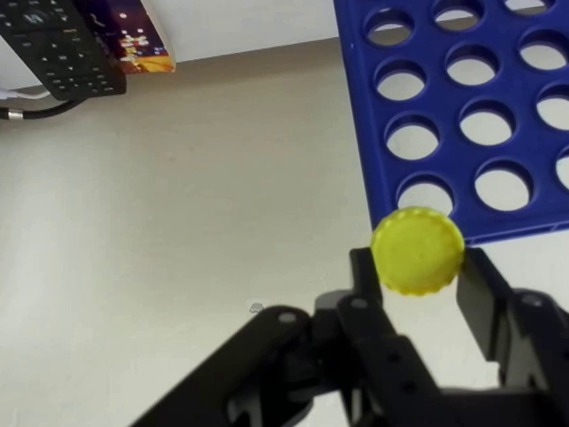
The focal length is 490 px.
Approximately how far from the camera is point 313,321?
0.409 feet

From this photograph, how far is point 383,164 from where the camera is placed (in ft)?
0.710

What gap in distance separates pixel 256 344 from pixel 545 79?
184 mm

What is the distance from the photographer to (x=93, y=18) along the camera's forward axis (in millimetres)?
359

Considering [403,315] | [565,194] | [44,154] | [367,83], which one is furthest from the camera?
[44,154]

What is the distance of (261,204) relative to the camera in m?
0.447

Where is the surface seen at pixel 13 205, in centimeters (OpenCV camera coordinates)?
(-24.3, -0.7, 46.9)

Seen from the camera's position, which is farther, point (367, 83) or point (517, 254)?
point (517, 254)

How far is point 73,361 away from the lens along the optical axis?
42.1 cm

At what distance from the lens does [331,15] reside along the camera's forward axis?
0.412m

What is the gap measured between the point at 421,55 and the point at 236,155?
260 mm

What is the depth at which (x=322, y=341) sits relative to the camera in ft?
0.386

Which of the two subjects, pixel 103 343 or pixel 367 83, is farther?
pixel 103 343

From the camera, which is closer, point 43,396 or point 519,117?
point 519,117

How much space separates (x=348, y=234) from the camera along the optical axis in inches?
16.95

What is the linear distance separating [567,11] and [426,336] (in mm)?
265

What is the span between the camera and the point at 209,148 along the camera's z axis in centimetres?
47.0

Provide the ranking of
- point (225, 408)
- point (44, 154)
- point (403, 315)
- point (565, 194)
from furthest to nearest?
point (44, 154)
point (403, 315)
point (565, 194)
point (225, 408)

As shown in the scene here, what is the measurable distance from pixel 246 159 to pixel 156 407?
38.0 cm

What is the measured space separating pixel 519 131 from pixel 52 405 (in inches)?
15.85

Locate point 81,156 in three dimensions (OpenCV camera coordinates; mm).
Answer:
(-188, -54, 479)

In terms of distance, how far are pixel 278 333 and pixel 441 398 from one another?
0.135 feet

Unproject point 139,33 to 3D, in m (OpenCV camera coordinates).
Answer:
(-0.106, -0.133, 0.376)
